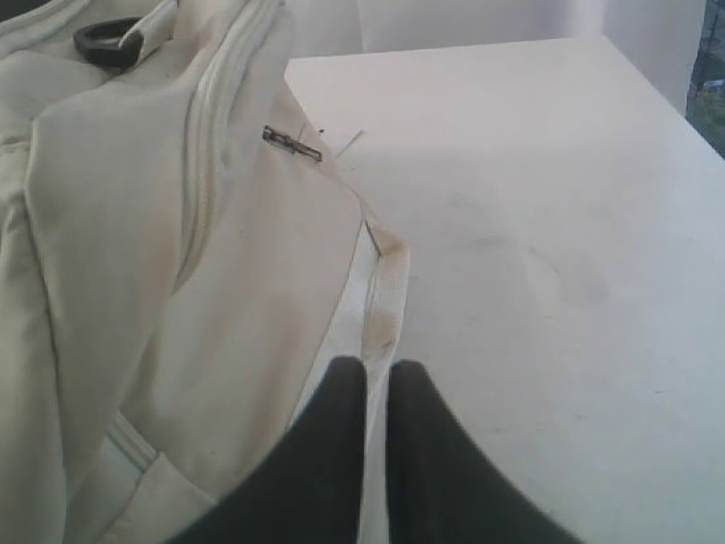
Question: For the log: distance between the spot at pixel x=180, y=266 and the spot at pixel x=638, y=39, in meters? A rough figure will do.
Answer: 0.64 meters.

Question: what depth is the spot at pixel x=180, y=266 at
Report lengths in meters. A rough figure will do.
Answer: 0.19 meters.

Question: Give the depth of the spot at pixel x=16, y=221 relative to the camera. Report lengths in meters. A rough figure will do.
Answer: 0.16 meters.

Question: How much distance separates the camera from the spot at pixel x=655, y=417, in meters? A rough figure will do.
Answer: 0.29 meters.

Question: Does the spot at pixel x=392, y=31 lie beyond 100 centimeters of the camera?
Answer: No.

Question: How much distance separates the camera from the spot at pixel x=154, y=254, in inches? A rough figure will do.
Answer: 7 inches.

